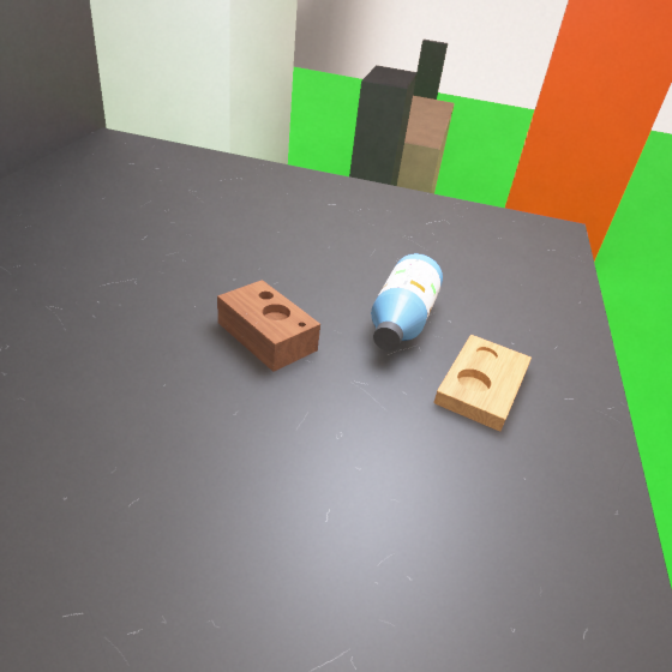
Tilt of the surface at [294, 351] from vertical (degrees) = 0 degrees
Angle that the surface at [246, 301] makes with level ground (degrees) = 0 degrees
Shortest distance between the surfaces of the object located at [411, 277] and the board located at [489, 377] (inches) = 2 inches
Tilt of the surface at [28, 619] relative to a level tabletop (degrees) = 0 degrees
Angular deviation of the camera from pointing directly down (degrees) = 53 degrees
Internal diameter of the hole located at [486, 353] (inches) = 1 inch
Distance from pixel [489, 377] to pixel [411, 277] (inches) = 6 inches
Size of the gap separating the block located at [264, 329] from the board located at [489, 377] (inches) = 5 inches
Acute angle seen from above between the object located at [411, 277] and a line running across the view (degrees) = 70 degrees
